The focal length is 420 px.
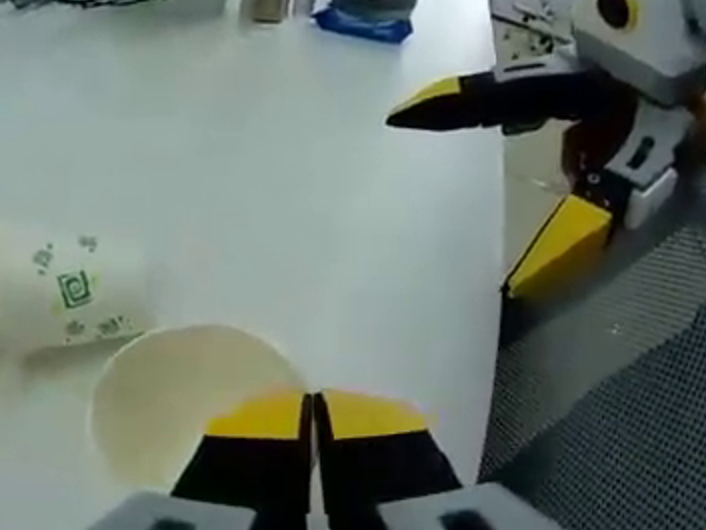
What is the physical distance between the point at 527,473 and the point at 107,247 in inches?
10.68

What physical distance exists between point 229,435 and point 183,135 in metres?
0.351

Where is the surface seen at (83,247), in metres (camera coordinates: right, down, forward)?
(-0.137, -0.004, 0.185)

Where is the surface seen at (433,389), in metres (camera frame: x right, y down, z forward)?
(0.048, 0.075, 0.243)

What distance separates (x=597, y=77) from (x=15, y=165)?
464mm

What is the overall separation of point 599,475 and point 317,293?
8.41 inches

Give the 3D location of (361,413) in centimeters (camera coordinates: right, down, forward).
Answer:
(0.3, 3.7, 10.1)

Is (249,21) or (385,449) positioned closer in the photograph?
(385,449)

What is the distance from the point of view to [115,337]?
219 millimetres

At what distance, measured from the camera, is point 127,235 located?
0.899 ft

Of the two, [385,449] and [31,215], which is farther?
[31,215]

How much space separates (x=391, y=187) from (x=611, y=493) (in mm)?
299

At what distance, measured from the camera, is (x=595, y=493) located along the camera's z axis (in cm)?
18.5

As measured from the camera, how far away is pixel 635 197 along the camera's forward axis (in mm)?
153

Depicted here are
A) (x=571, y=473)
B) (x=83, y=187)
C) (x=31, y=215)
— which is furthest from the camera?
(x=83, y=187)

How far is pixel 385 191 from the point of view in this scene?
0.366 m

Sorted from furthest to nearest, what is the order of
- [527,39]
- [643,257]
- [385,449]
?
[527,39]
[643,257]
[385,449]

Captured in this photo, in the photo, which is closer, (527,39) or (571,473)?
(571,473)

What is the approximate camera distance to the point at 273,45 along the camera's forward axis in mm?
575

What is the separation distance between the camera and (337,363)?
9.64 inches

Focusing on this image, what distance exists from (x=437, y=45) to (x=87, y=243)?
734 mm

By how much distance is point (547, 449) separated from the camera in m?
0.230

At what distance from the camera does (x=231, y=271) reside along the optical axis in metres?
0.274
